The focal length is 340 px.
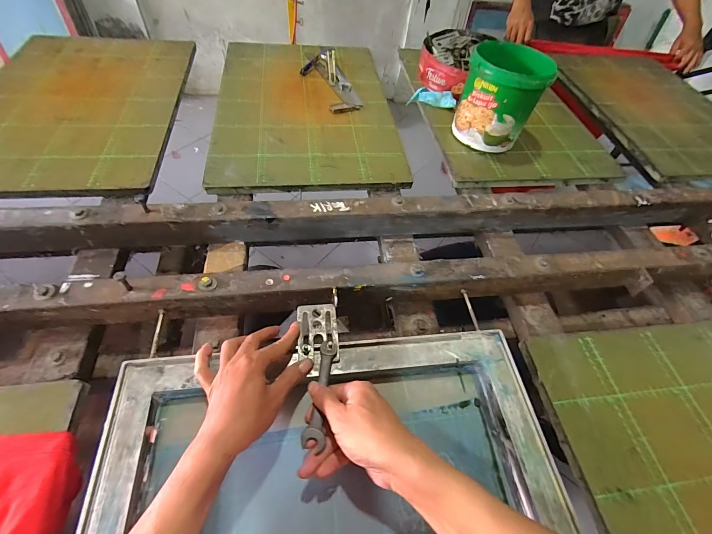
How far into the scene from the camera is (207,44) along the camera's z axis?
2.246 metres

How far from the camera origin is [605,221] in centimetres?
65.8

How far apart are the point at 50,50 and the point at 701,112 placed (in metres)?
1.746

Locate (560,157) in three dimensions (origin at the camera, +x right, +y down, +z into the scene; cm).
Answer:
(46.3, -24.9, 77.1)

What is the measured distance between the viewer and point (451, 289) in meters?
0.513

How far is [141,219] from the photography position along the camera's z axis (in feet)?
1.672

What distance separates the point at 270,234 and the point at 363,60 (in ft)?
2.231

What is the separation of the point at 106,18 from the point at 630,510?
9.923ft

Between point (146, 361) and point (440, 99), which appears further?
point (440, 99)

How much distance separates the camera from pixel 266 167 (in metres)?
0.660

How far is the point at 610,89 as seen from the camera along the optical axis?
3.557 ft

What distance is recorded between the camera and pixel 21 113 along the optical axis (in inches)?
27.98

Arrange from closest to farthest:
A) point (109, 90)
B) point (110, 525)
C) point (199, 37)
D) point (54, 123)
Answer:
point (110, 525), point (54, 123), point (109, 90), point (199, 37)

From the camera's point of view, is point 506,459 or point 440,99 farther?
point 440,99

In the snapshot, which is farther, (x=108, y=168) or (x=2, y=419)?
(x=108, y=168)

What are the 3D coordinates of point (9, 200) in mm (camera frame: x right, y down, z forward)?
(-568, -109, 558)

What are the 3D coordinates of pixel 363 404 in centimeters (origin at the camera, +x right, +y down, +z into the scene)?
(0.8, 13.6, 33.6)

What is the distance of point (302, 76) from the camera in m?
0.866

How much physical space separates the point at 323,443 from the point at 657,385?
18.37 inches

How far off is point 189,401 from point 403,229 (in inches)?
15.96

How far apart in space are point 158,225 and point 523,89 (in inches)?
26.46

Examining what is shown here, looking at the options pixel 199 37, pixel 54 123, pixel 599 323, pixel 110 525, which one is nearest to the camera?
pixel 110 525

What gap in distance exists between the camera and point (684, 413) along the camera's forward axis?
44.7 cm
